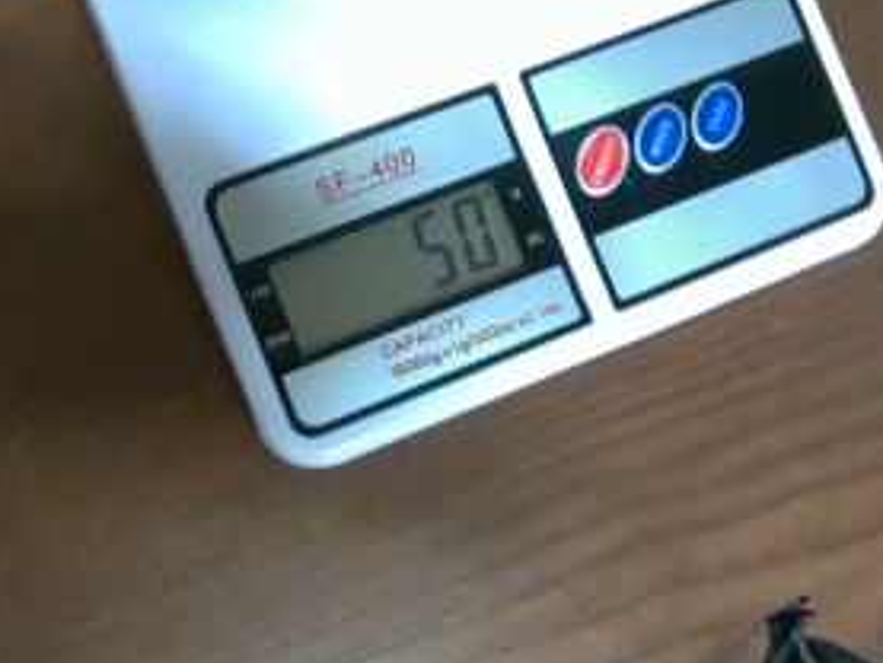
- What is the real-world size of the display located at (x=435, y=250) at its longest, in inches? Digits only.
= 2
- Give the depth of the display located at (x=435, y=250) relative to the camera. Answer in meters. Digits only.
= 0.22
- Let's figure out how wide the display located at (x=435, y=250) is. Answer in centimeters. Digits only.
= 2
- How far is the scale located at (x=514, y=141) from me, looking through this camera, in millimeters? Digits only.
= 221
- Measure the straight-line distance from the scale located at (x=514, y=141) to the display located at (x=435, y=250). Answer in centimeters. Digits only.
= 3
